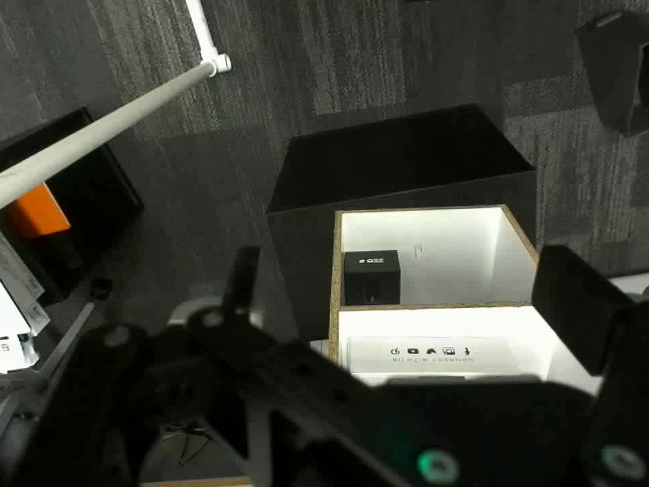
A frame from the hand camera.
The depth of the spot at (428, 458) is 0.067 m.
From the lens, the spot at (138, 309) is about 1.655 m away.
Measured from the camera, the spot at (109, 384) is 0.089 m away.
The depth of the spot at (272, 266) is 1.555 m.
